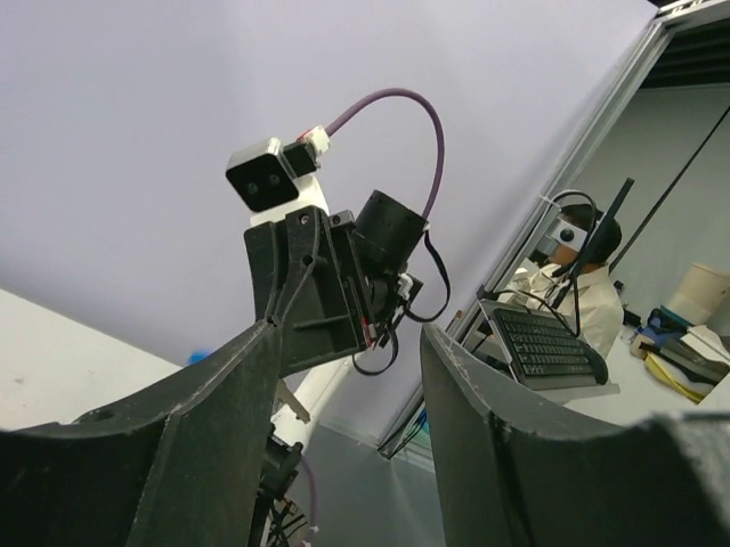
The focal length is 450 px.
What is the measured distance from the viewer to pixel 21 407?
0.628 meters

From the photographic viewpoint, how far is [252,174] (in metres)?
0.312

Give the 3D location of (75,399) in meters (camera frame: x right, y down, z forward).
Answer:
(-0.441, 0.186, 0.683)

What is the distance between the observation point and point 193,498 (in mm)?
79

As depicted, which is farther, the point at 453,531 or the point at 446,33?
the point at 446,33

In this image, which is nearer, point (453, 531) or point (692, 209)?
point (453, 531)

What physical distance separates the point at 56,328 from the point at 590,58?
1017mm

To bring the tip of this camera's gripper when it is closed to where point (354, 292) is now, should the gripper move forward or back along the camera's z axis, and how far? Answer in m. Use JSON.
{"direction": "forward", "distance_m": 0.149}

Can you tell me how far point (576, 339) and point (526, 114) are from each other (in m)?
0.497

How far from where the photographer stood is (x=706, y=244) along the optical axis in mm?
2943

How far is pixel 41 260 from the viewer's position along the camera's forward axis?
85.6cm

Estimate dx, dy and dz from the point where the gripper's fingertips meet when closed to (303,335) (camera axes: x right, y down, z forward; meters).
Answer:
(-0.028, 0.015, 0.105)

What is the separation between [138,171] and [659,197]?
12.657 ft

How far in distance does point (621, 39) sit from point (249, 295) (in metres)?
0.773

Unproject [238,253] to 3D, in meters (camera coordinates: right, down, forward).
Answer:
(-0.233, -0.047, 0.844)

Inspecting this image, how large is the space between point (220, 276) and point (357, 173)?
32.7cm

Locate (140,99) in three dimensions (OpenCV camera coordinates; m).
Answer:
(-0.376, -0.304, 0.753)

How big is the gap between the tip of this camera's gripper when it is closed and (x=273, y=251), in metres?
0.156

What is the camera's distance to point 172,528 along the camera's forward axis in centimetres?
7.3

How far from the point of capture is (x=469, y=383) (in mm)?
91

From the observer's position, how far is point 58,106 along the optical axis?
760 millimetres

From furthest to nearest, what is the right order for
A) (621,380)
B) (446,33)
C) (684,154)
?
(684,154)
(621,380)
(446,33)

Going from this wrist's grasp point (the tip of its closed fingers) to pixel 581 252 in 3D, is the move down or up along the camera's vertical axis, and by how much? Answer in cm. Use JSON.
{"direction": "up", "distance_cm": 5.7}

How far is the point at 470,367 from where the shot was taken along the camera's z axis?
0.101 metres

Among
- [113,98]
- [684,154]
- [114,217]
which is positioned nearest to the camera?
[113,98]

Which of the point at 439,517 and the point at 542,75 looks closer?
the point at 542,75

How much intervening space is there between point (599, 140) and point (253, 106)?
0.580 metres
